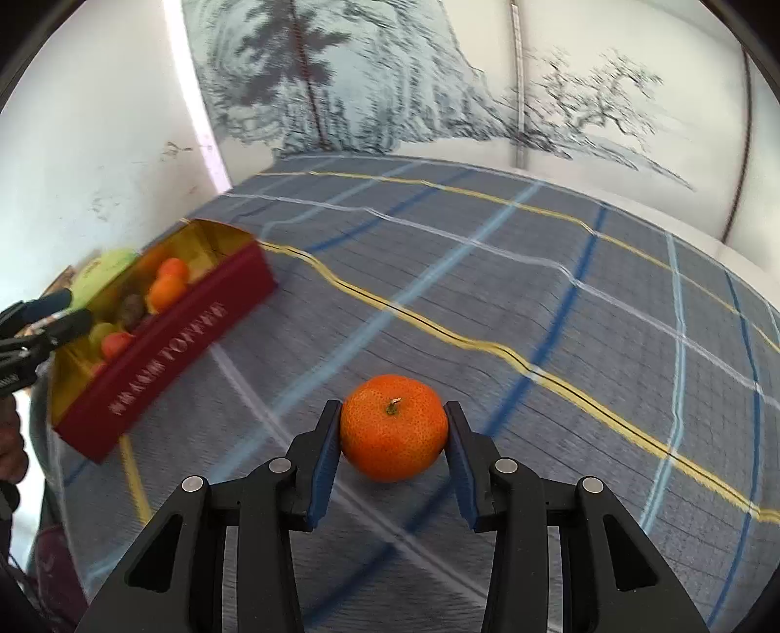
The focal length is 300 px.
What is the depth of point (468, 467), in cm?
7.6
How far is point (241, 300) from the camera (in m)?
0.215
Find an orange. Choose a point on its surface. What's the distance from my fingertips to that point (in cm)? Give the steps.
Where the fingertips would meet: at (393, 412), depth ≈ 12.9 cm
Orange: at (394, 418), depth ≈ 9.6 cm
Ahead = object depth − fingertip depth = 9.6 − 12.9 = -3.3 cm
Right of the fingertips ≈ 0.0 cm
Down from the fingertips ≈ -0.7 cm
Straight-line distance = √(ahead² + right² + down²) = √((-3.3)² + 0.0² + (-0.7)²) = 3.4 cm
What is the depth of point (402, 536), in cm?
10.7
